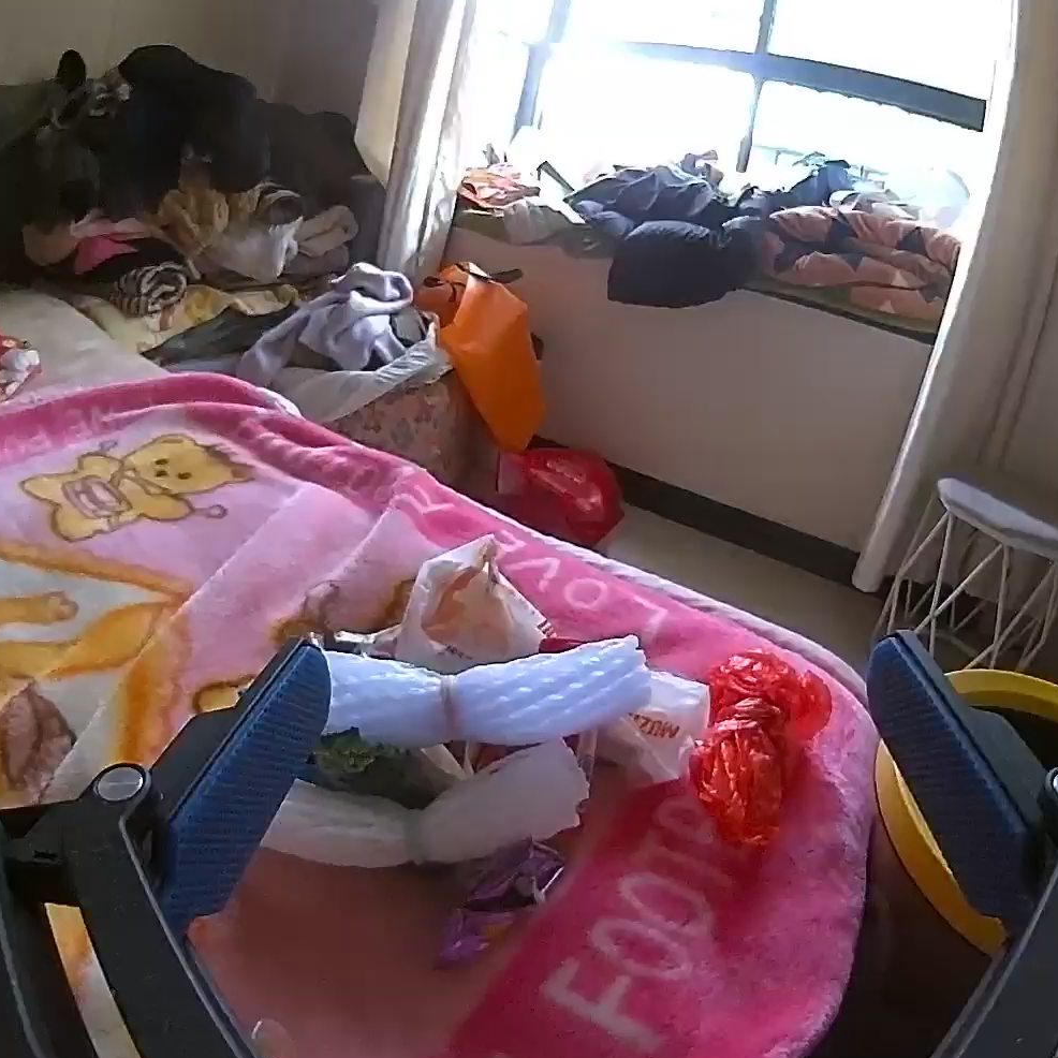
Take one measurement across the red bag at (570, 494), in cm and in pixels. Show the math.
True span ~ 33.6 cm
Edges: (499, 470), (623, 512)
Apparent span = sqrt((623 - 499)**2 + (512 - 470)**2) = 131 px
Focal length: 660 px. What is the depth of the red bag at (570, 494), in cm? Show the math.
Depth = focal length * true span / apparent span = 660 * 33.6 / 131 = 169.3 cm
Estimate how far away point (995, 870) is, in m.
0.061
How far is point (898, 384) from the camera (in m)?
1.421
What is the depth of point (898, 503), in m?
1.246
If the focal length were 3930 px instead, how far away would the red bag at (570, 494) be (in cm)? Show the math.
Depth = focal length * true span / apparent span = 3930 * 33.6 / 131 = 1008.0 cm
